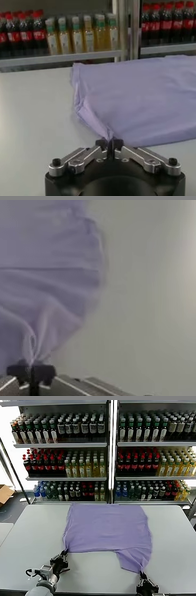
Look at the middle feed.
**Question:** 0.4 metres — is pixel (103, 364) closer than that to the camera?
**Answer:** Yes.

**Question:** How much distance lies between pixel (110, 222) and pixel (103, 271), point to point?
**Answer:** 0.130 metres.

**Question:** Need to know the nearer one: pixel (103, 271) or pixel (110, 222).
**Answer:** Pixel (103, 271).

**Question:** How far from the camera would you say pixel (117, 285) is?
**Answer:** 0.335 metres.

